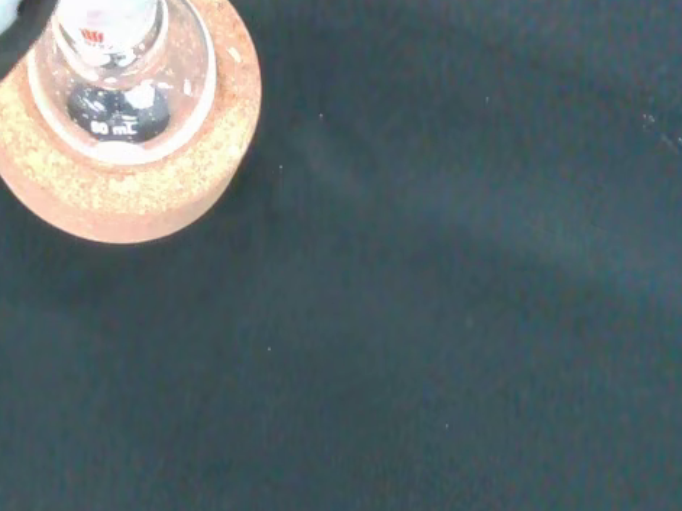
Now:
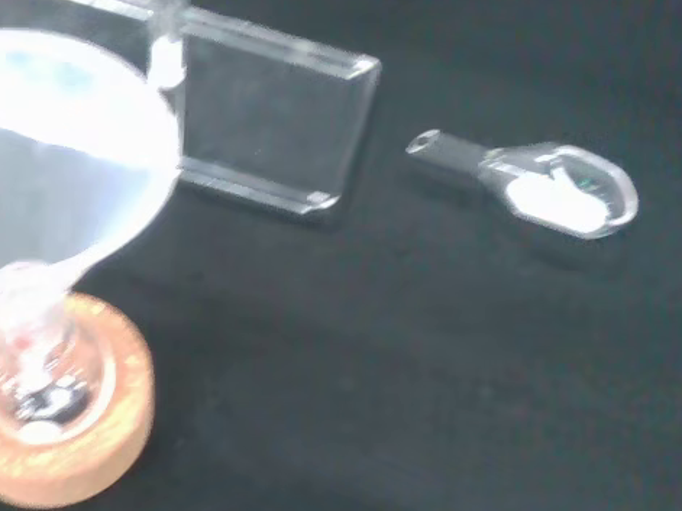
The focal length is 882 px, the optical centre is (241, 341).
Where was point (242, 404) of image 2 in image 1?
[355, 120]
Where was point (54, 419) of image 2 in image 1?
[137, 134]
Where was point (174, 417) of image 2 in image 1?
[271, 134]
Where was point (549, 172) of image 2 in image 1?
out of view
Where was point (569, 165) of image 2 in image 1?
out of view
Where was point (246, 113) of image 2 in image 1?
out of view
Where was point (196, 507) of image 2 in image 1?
[301, 250]
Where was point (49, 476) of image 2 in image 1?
[138, 211]
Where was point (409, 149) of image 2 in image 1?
out of view
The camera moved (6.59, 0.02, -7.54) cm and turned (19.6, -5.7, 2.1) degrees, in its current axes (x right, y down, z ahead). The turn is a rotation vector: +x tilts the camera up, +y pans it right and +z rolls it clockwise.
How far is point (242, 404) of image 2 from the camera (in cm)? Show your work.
Same point in image 1: (355, 120)
Lens distortion: small
Without the rotation = (355, 120) rotated by (-19.6, 5.7, -2.1) degrees = (440, 420)
Parallax in x = 440 - 242 = 198 px
Pixels from centre = 440 - 241 = 199 px
Depth = (focal length · move right - pixels from centre · move ahead) / parallax = (882 · 6.59 - 199 · (-7.54)) / 198 = (5812.38 - (-1500.46)) / 198 = 7312.84 / 198 = 36.9 cm
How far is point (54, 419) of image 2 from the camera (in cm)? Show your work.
Same point in image 1: (137, 134)
Lens distortion: small
Without the rotation = (137, 134) rotated by (-19.6, 5.7, -2.1) degrees = (225, 443)
Parallax in x = 225 - 54 = 171 px
Pixels from centre = 225 - 241 = -16 px
Depth = (focal length · move right - pixels from centre · move ahead) / parallax = (882 · 6.59 - (-16) · (-7.54)) / 171 = (5812.38 - 120.64) / 171 = 5691.74 / 171 = 33.3 cm
